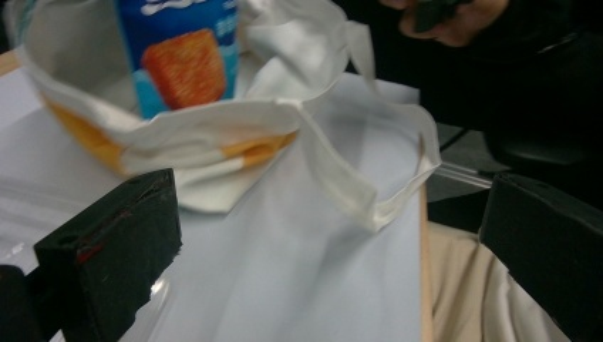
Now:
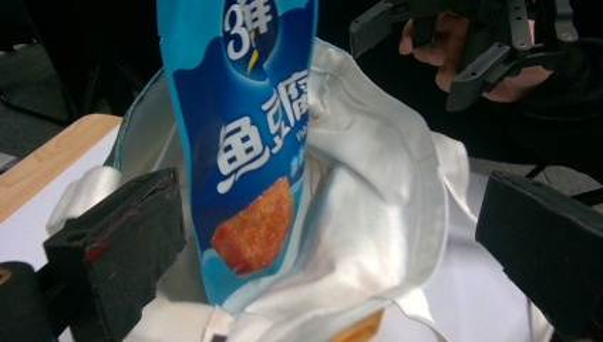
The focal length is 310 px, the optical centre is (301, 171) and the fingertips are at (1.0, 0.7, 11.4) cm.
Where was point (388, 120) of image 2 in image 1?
[318, 21]
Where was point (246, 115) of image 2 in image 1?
out of view
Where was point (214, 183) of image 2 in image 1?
[139, 3]
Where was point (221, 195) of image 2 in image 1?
[146, 17]
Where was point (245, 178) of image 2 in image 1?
[169, 12]
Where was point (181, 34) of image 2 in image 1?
out of view
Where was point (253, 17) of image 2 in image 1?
out of view
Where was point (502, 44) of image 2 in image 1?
out of view
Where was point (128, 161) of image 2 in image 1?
out of view
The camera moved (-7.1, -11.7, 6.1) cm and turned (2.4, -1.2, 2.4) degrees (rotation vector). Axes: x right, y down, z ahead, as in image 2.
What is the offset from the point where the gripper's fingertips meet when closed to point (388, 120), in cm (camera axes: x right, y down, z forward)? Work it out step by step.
Same point in image 1: (318, 21)
Lens distortion: small
Corrected for the turn = (318, 21) rotated by (-2.4, 1.2, -2.4) degrees = (318, 36)
Disparity in y = 36 - 120 = -84 px
Pixels from centre = 36 - 171 = -135 px
Depth = (focal length × move down - pixels from centre × move ahead) / disparity = (310 × (-11.7) - (-135) × 6.1) / (-84) = (-3627 - (-823.5)) / (-84) = -2803.5 / (-84) = 33.4 cm
Right of the camera = (x - centre x) × depth / focal length = (388 - 301) × 33.4 / 310 = 9.4 cm
Down from the camera = (y - centre y) × depth / focal length = (120 - 171) × 33.4 / 310 = -5.5 cm
Offset = (right, down, depth) - fingertips = (9.4, -5.5, 33.4) - (1.0, 0.7, 11.4) = (8.4, -6.2, 22.0) cm
Between the fingers? no
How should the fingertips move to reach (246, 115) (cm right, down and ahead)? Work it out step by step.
Same point in image 1: out of view, so can't triangulate
Estimated depth ≈ 18.3 cm
Right of the camera = (x - centre x) × depth / focal length = (246 - 301) × 18.3 / 310 = -3.2 cm
Down from the camera = (y - centre y) × depth / focal length = (115 - 171) × 18.3 / 310 = -3.3 cm
Offset = (right, down, depth) - fingertips = (-3.2, -3.3, 18.3) - (1.0, 0.7, 11.4) = (-4.2, -4.0, 6.9) cm
Between the fingers? no
